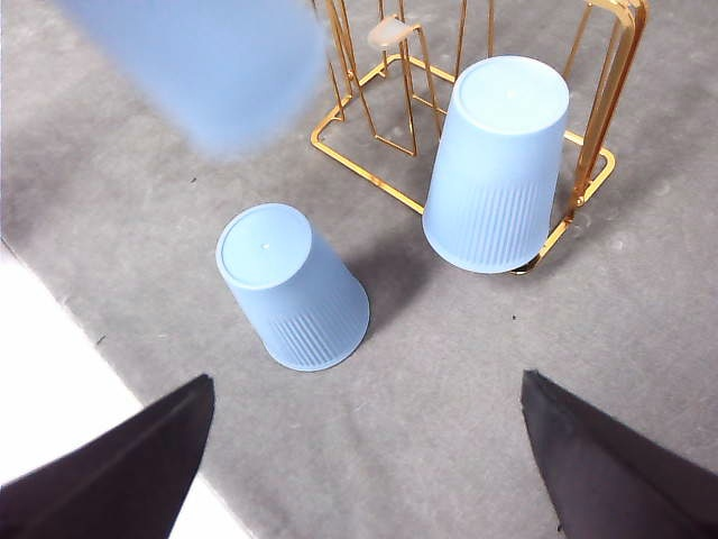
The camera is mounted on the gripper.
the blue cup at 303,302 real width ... 65 millimetres
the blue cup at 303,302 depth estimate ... 291 millimetres
